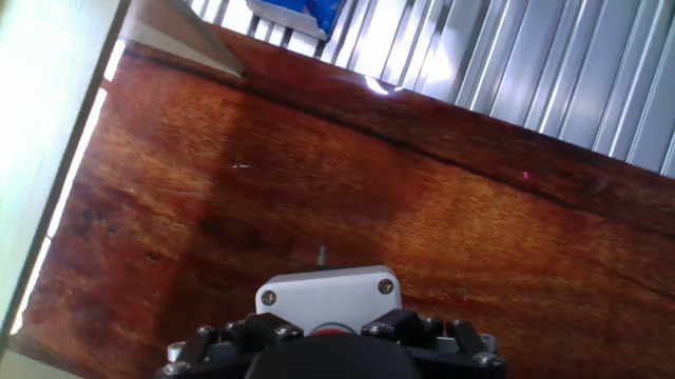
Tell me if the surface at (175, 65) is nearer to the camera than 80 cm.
Yes
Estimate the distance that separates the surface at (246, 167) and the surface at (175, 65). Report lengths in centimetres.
roughly 12.4 cm
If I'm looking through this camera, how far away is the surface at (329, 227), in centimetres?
The camera is 46.6 cm from the surface at (329, 227).
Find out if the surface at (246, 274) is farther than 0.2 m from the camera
Yes
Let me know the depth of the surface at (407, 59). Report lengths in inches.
18.7 in from the camera.
